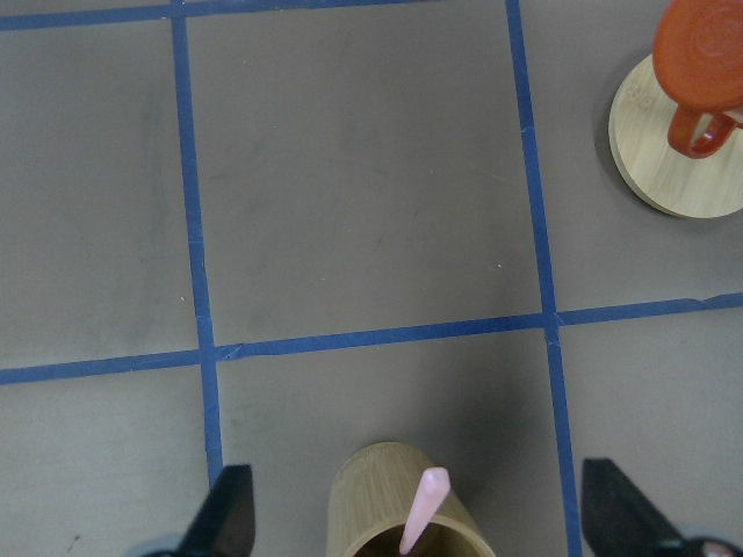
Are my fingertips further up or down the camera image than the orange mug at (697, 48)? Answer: Down
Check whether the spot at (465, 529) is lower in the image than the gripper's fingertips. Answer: Yes
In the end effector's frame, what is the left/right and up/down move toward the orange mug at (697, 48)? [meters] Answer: Right 0.136 meters and up 0.153 meters
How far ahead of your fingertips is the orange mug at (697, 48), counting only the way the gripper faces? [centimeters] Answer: About 10.4 centimeters
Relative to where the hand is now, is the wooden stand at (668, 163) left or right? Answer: Right
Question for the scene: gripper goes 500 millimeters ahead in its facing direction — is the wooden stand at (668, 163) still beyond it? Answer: No
